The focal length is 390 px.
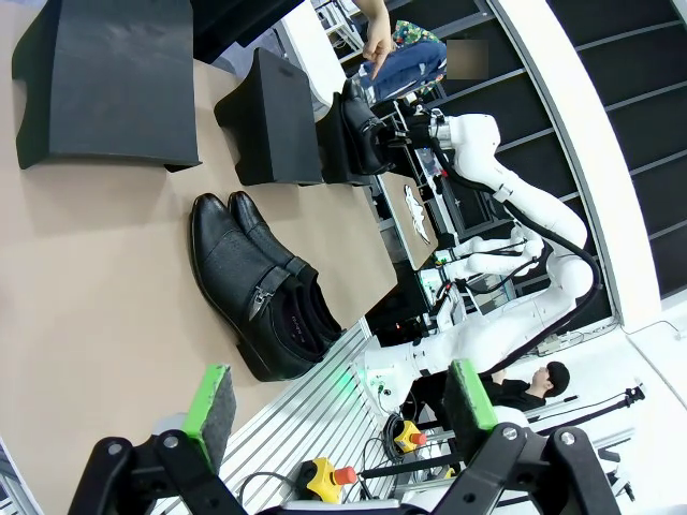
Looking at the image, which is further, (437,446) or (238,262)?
(437,446)

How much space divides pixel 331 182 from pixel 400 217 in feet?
4.10

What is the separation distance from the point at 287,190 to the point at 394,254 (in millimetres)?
1506

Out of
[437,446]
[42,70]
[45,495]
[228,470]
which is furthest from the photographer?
[437,446]

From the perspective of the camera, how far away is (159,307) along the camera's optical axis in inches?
15.82

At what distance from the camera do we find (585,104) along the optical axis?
3.69m

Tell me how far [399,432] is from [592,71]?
4639 mm

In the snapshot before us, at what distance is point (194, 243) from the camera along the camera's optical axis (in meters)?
0.47

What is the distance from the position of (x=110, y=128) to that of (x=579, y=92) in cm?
488.3

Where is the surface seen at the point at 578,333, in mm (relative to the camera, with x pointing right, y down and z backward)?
(3028, 897, -4339)

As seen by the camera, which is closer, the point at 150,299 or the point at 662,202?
the point at 150,299

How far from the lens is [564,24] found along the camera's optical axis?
11.562 ft

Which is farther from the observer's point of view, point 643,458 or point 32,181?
point 643,458

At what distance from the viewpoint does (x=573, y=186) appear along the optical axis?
4248 mm

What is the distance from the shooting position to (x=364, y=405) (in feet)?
3.51

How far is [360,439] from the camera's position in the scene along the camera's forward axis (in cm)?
97.9

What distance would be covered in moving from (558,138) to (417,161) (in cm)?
184.3

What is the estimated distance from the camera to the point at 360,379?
1.08 m

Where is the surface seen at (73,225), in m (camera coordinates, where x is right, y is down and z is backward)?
(-0.272, -0.038, -0.326)

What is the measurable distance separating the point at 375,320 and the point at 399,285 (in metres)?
0.29

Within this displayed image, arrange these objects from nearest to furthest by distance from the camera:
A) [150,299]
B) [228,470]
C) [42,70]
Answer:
[42,70] < [150,299] < [228,470]

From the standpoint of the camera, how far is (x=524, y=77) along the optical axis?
4.12 m

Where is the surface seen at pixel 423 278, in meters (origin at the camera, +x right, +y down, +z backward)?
(0.471, 0.087, -2.249)
